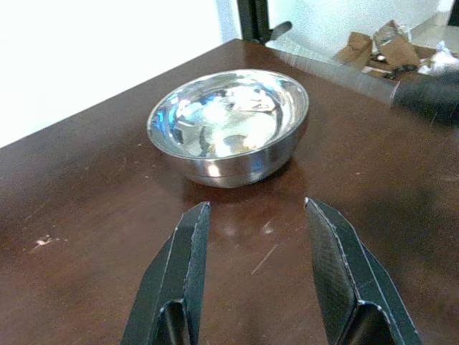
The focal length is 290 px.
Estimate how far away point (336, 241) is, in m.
0.079
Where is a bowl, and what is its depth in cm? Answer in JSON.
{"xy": [229, 122], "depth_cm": 33.9}
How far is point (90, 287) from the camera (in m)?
0.240
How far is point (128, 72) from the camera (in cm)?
62.7
